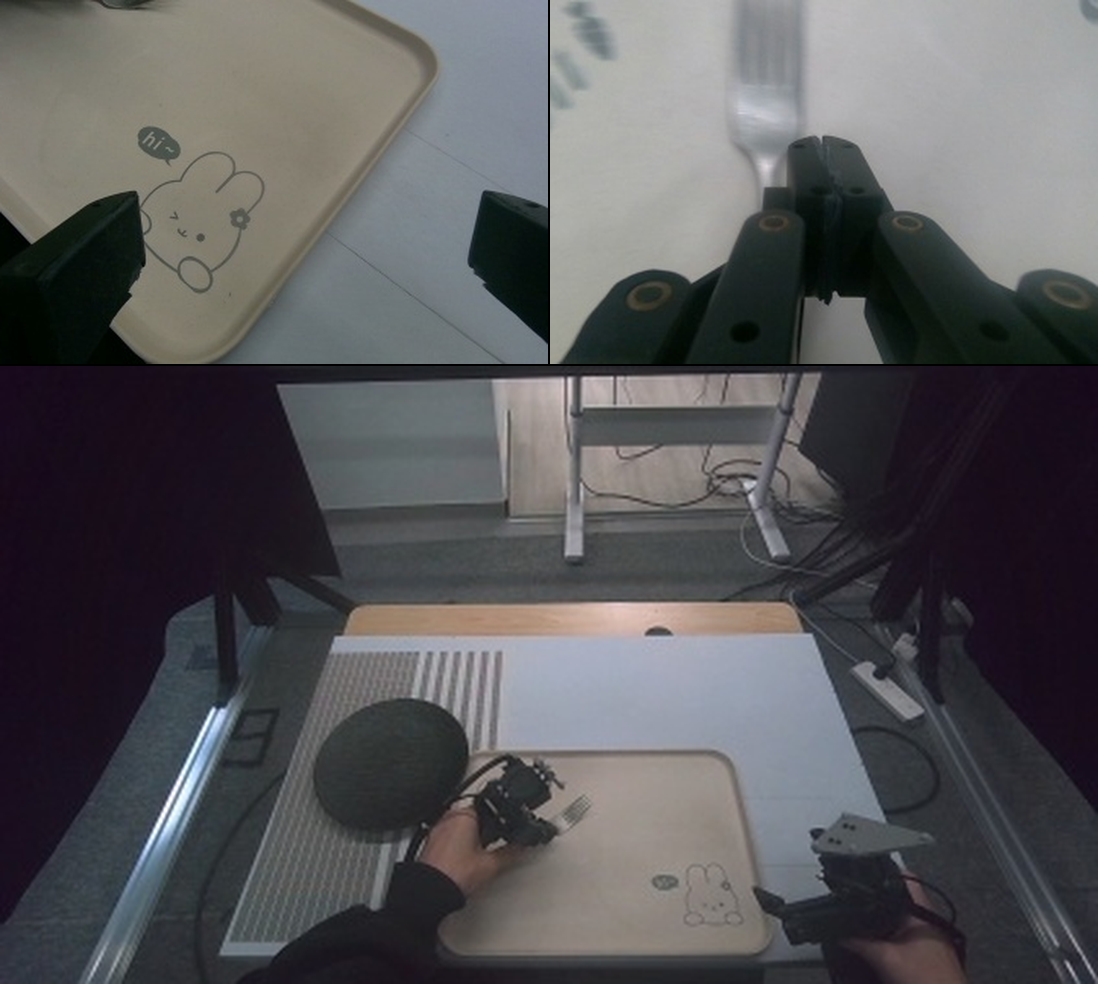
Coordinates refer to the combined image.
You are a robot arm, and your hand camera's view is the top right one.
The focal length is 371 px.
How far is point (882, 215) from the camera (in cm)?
8.5
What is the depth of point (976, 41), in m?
0.13
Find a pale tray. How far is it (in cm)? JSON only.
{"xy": [979, 102], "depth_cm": 13.4}
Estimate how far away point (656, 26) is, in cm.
11.6
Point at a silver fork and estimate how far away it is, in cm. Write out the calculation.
Location: (768, 94)
Opposite edges: (731, 94), (801, 94)
Span in pixels = 801 - 731 = 70 px
Physical span ~ 2.3 cm
Depth = focal length * physical span / span in pixels = 371 * 2.3 / 70 = 12.2 cm
